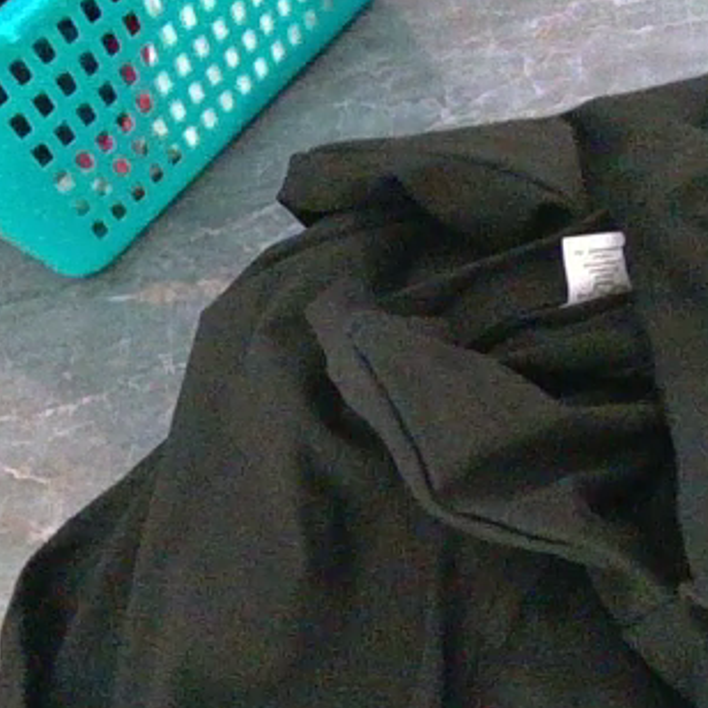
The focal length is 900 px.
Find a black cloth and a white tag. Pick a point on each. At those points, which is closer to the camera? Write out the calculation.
Black cloth: pixel (509, 630), depth ≈ 19.1 cm
White tag: pixel (596, 270), depth ≈ 22.2 cm
Depths: 19.1 < 22.2
Closer to the camera: black cloth
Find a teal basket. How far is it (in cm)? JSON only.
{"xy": [74, 113], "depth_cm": 30.6}
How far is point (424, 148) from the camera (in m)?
0.26
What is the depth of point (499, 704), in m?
0.18
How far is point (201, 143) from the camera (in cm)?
36.2
